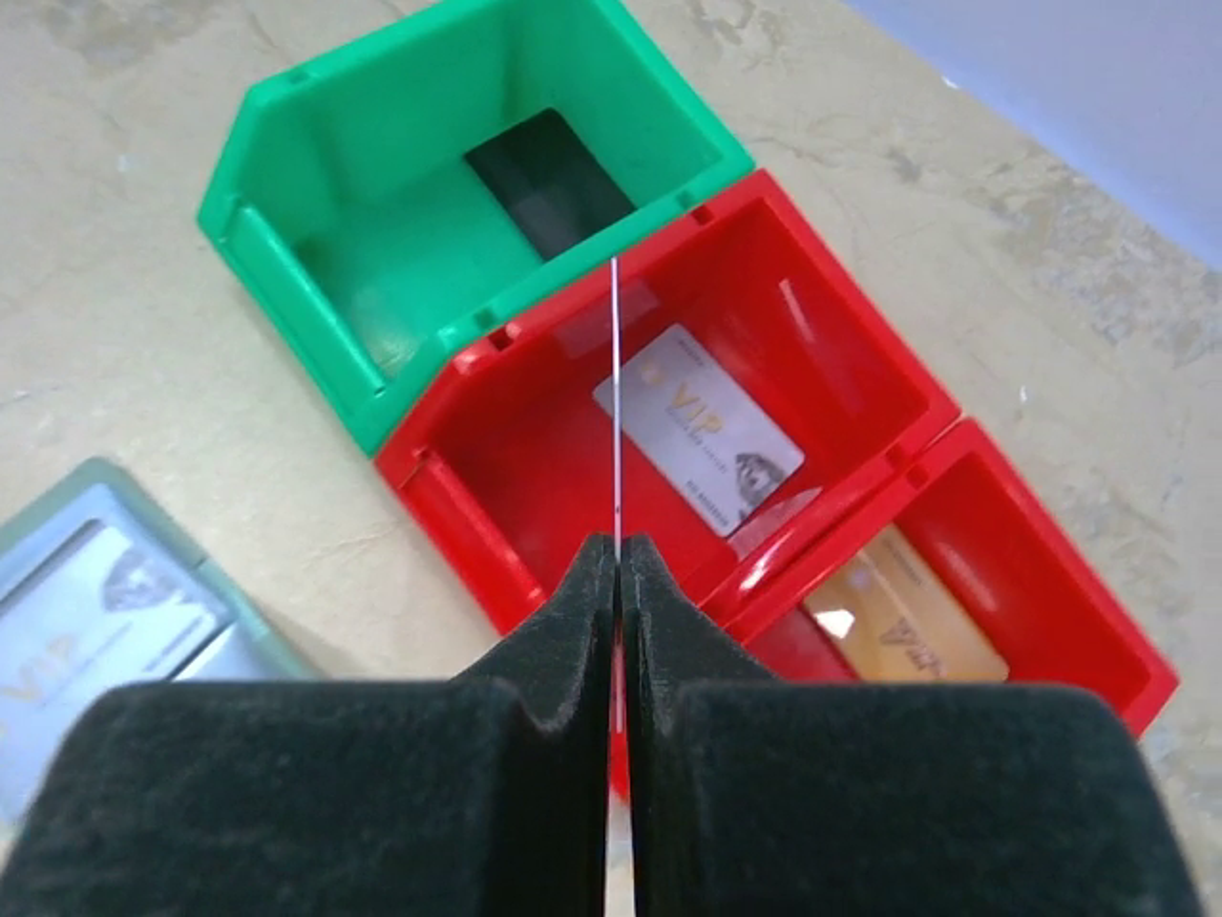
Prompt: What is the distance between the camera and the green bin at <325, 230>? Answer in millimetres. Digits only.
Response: 327

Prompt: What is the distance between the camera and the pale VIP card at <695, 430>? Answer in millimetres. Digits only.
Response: 335

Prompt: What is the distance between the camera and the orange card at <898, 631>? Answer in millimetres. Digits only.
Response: 324

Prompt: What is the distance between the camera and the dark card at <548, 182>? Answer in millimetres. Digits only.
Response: 349

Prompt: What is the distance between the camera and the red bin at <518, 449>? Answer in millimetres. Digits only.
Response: 318

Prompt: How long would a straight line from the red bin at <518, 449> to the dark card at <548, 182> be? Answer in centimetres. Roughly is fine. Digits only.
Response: 13

